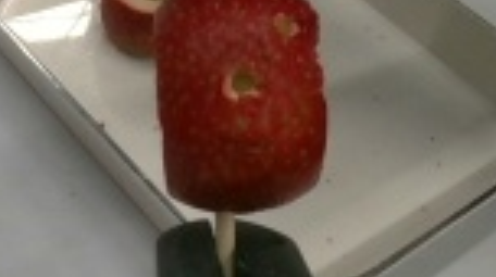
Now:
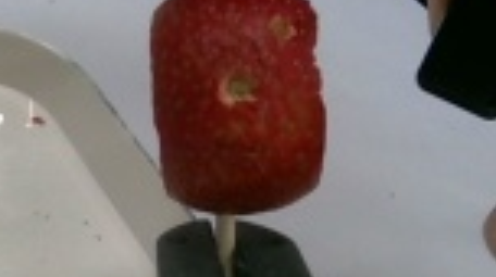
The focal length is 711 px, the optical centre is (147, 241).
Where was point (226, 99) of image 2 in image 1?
moved
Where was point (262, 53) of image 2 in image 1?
moved
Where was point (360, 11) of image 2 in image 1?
out of view
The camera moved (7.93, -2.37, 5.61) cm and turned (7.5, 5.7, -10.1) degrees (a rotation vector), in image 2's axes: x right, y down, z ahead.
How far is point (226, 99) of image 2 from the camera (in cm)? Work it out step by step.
In image 1: it moved, so can't triangulate
Depth ~ 8.3 cm
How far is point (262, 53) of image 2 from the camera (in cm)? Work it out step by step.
In image 1: it moved, so can't triangulate
Depth ~ 8.3 cm
